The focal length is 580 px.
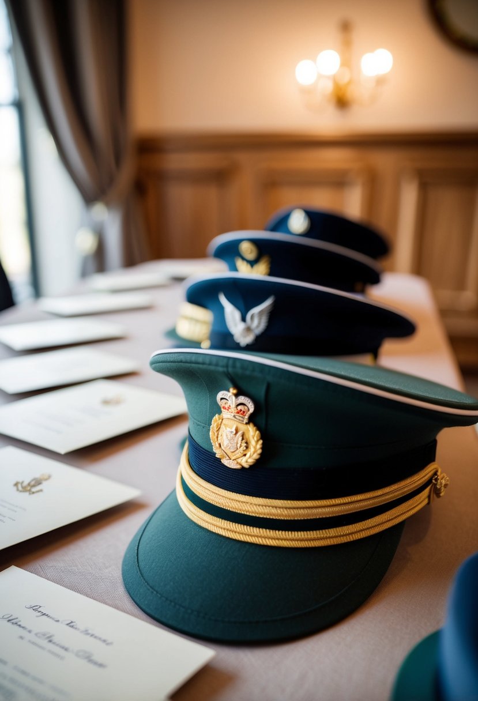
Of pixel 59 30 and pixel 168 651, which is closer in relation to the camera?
pixel 168 651

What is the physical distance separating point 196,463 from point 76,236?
2.91 m

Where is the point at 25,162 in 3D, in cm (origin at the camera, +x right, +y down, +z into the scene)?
(-112, -98, 304)

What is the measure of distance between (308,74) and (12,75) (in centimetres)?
150

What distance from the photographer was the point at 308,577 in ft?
1.52

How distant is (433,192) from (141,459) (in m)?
2.95

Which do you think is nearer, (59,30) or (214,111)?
(59,30)

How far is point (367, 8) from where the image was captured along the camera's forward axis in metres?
3.04

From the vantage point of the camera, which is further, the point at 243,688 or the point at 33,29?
the point at 33,29

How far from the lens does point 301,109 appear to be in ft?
10.6

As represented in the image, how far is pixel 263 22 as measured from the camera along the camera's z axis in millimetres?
3174

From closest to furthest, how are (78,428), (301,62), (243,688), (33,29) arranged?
(243,688)
(78,428)
(33,29)
(301,62)

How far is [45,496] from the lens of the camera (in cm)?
61

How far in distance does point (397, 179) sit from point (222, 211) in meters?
1.02

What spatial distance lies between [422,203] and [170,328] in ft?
7.86

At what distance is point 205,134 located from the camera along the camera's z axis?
11.1 feet

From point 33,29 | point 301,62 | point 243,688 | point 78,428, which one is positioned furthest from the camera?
point 301,62

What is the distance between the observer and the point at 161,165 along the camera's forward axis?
11.5ft

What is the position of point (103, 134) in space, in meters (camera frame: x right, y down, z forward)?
(-0.71, -1.13, 3.04)

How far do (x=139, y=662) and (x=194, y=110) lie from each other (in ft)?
11.2

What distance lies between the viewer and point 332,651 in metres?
0.42

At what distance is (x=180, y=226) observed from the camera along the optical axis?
3594 mm

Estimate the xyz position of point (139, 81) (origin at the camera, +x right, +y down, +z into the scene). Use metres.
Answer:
(-0.59, -1.59, 3.44)
